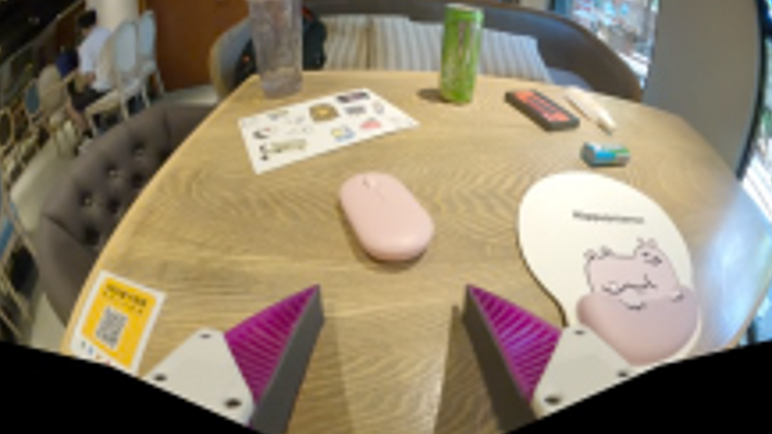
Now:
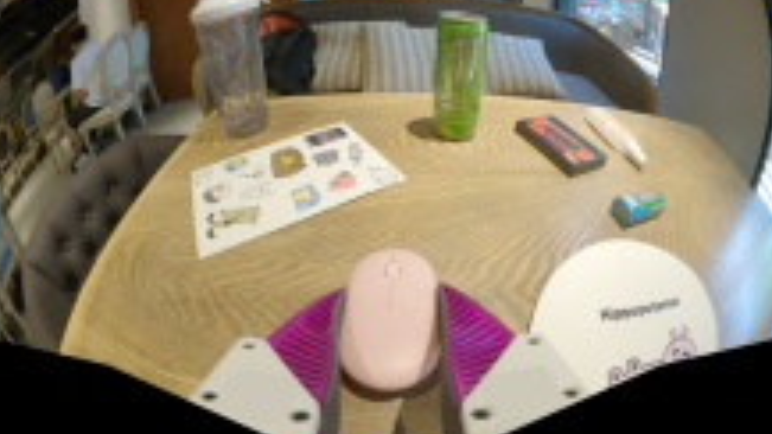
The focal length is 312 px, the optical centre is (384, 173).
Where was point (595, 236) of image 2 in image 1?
[567, 168]
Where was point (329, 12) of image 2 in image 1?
[337, 6]
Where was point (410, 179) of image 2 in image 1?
[423, 125]
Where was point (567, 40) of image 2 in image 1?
[560, 39]
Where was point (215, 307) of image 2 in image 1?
[274, 203]
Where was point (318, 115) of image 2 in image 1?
[343, 83]
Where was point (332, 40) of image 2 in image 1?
[340, 32]
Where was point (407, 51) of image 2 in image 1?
[410, 43]
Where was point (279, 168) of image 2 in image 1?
[317, 116]
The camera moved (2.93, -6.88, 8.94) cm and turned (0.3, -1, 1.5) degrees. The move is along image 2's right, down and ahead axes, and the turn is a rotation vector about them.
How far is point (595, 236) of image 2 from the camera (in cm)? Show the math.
Match in image 1: (567, 168)
Lens distortion: too large to triangulate
Depth: about 23.8 cm
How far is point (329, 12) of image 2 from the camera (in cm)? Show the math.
Match in image 1: (337, 6)
Lens distortion: too large to triangulate
Depth: about 127.7 cm
